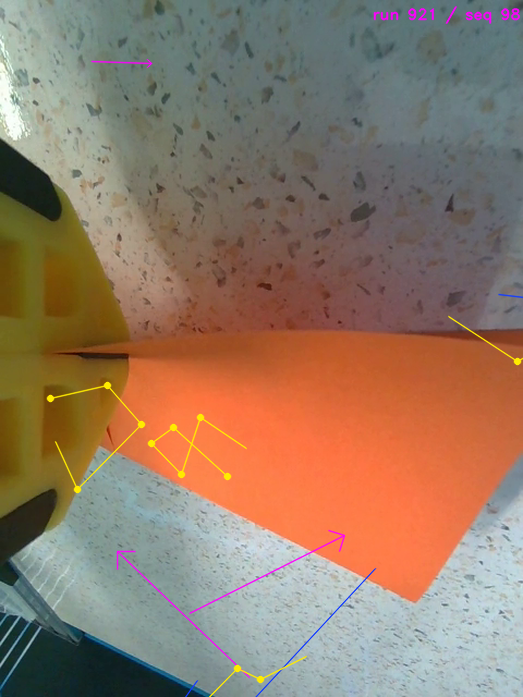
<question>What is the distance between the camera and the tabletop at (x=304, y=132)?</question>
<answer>Approx. 7.8 cm.</answer>
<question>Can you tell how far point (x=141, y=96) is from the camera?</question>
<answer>Approx. 8.5 cm.</answer>
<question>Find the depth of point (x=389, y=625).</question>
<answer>Approx. 19.8 cm.</answer>
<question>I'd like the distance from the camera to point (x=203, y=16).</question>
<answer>Approx. 7.3 cm.</answer>
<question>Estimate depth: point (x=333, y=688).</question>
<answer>Approx. 29.4 cm.</answer>
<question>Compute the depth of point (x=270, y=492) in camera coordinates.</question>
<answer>Approx. 15.5 cm.</answer>
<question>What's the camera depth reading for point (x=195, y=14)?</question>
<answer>Approx. 7.3 cm.</answer>
